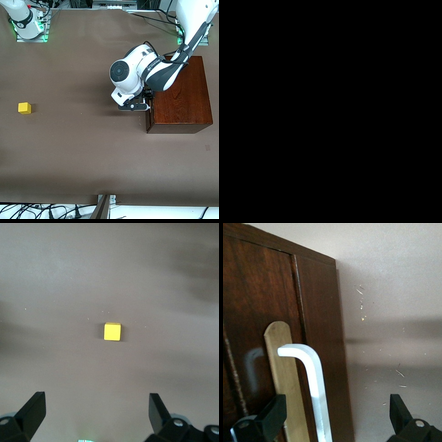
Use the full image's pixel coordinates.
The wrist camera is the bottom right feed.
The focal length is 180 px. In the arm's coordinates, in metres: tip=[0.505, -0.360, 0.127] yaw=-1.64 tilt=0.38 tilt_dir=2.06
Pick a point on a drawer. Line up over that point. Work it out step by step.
Drawer: at (256, 314)
Going straight down, the gripper lands at: (368, 349)
Gap right in the picture ≈ -0.047 m
Gap up in the picture ≈ 0.086 m
Picture right, in the arm's axes = (cos(yaw), sin(yaw)) = (cos(-1.64), sin(-1.64)) = (-0.069, -0.998)
Picture up, in the arm's axes = (-sin(yaw), cos(yaw)) = (0.998, -0.069)
Move = gap right · picture right + gap up · picture up = -0.047 · (-0.069, -0.998) + 0.086 · (0.998, -0.069) = (0.089, 0.041) m
New position = tip + move = (0.505, -0.360) + (0.089, 0.041) = (0.594, -0.319) m
Distance to move = √(0.089² + 0.041²) = 0.098 m
Lined up to begin with (within 0.02 m)? 0.098 ≥ 0.02, so no
